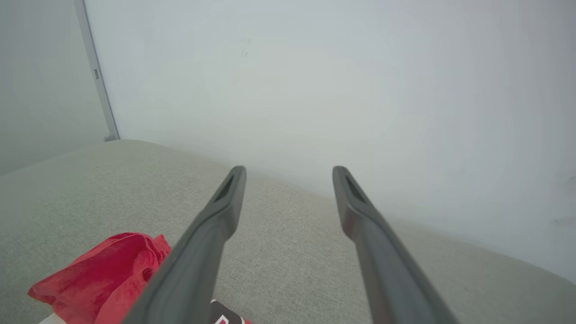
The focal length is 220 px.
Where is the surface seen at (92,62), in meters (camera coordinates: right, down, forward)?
(-0.779, -0.385, 0.849)

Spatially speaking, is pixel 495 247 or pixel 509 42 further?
pixel 495 247

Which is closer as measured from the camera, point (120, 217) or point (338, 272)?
point (338, 272)

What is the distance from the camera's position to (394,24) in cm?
41.4

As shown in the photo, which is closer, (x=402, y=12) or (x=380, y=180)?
(x=402, y=12)

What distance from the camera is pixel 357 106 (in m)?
0.501

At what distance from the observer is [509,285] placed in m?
0.288

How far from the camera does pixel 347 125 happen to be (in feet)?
1.729

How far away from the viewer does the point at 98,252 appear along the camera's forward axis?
0.210m

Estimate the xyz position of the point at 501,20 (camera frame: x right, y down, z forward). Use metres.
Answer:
(0.359, -0.232, 0.345)

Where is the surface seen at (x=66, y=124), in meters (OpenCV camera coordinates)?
(-0.876, -0.134, 0.836)

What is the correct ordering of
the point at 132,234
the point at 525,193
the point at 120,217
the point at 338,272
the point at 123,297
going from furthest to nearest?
the point at 525,193 → the point at 120,217 → the point at 338,272 → the point at 132,234 → the point at 123,297

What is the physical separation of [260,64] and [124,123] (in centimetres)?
76.5

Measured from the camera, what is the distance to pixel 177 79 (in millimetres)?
716

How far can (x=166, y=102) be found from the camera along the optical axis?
781 mm

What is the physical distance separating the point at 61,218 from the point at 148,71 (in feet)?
1.977

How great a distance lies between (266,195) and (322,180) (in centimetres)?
22.7

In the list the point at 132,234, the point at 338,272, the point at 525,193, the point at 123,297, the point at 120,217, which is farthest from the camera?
the point at 525,193

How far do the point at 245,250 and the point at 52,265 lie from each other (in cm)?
24.5

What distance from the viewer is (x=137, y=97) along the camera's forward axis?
2.768ft

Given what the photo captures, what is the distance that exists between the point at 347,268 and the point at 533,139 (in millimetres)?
426

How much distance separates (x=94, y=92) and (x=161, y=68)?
0.411 meters

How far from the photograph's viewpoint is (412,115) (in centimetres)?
46.0
